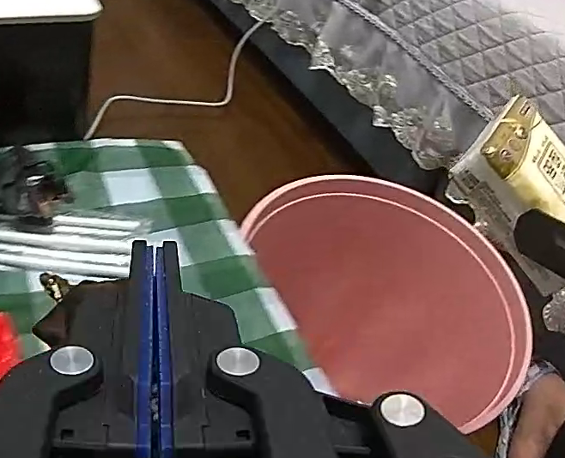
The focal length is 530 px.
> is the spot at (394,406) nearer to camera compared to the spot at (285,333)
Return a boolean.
true
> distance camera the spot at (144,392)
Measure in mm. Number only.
76
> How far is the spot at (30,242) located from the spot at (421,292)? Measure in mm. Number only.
362
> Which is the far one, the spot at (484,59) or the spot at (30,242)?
spot at (484,59)
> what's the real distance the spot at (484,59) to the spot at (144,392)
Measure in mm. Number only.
675
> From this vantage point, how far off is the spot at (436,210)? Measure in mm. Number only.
474
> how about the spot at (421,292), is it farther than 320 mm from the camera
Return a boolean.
true
